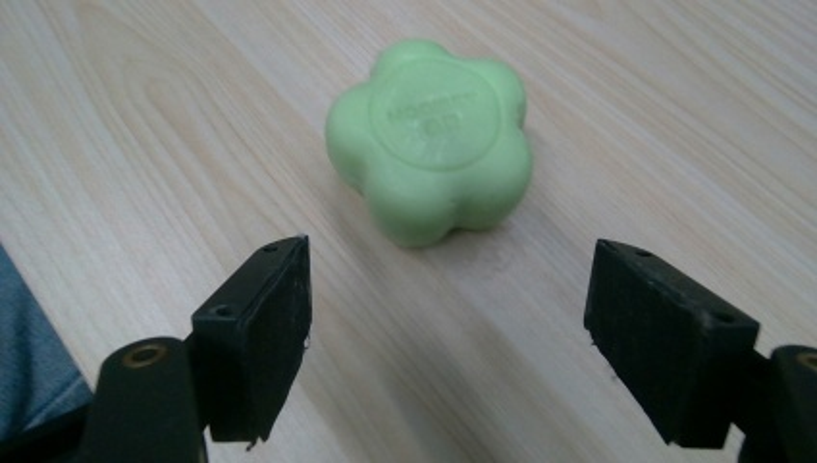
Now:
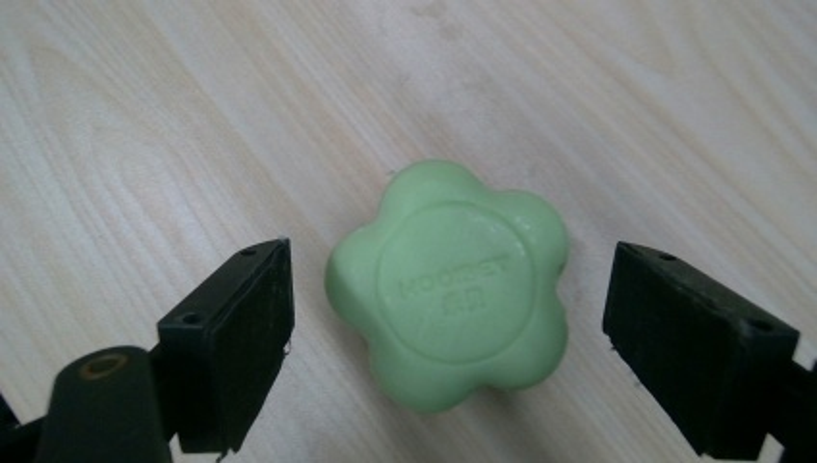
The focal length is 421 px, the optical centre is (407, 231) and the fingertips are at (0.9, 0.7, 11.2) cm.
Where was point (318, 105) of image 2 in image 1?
[317, 41]
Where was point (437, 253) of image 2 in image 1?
[418, 92]
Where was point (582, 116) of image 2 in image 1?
[533, 46]
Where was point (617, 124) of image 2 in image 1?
[563, 51]
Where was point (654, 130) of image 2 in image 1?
[593, 55]
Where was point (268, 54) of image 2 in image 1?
[276, 7]
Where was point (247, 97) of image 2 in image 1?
[258, 37]
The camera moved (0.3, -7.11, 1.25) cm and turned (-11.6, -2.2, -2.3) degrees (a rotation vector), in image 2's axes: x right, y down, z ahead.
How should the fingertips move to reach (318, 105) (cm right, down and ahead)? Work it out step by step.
Same point in image 1: (317, 41)
Lens distortion: small
With the camera's turn undone = (317, 41) rotated by (11.6, 2.2, 2.3) degrees = (334, -75)
Shift in y = -75 - 105 = -180 px
Pixels from centre = -75 - 231 = -306 px
Depth = (focal length · move down - pixels from centre · move ahead) / shift = (421 · (-7.11) - (-306) · 1.25) / (-180) = (-2993.31 - (-382.5)) / (-180) = -2610.81 / (-180) = 14.5 cm
Right of the camera = (x - centre x) · depth / focal length = (318 - 407) · 14.5 / 421 = -3.1 cm
Down from the camera = (y - centre y) · depth / focal length = (105 - 231) · 14.5 / 421 = -4.3 cm
Offset = (right, down, depth) - fingertips = (-3.1, -4.3, 14.5) - (0.9, 0.7, 11.2) = (-4.0, -5.0, 3.3) cm
Between the fingers? no
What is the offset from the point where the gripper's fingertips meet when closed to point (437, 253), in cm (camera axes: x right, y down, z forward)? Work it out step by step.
Same point in image 1: (418, 92)
Lens distortion: small
With the camera's turn undone = (418, 92) rotated by (11.6, 2.2, 2.3) degrees = (444, -10)
Shift in y = -10 - 253 = -263 px
Pixels from centre = -10 - 231 = -241 px
Depth = (focal length · move down - pixels from centre · move ahead) / shift = (421 · (-7.11) - (-241) · 1.25) / (-263) = (-2993.31 - (-301.25)) / (-263) = -2692.06 / (-263) = 10.2 cm
Right of the camera = (x - centre x) · depth / focal length = (437 - 407) · 10.2 / 421 = 0.7 cm
Down from the camera = (y - centre y) · depth / focal length = (253 - 231) · 10.2 / 421 = 0.5 cm
Offset = (right, down, depth) - fingertips = (0.7, 0.5, 10.2) - (0.9, 0.7, 11.2) = (-0.2, -0.2, -1.0) cm
Between the fingers? yes
